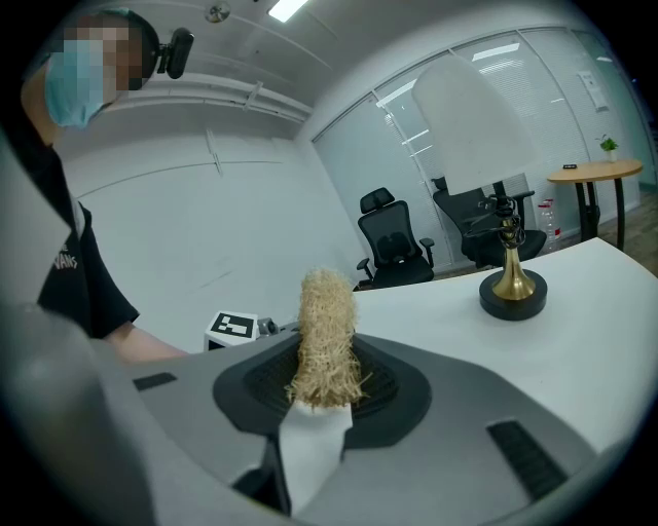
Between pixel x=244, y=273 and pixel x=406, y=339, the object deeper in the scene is pixel x=244, y=273.
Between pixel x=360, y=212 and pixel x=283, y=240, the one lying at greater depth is pixel x=360, y=212.
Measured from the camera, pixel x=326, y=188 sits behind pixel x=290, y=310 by 67 centimetres.
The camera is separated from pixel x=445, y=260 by 166 centimetres.
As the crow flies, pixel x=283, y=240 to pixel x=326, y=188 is 110 centimetres.
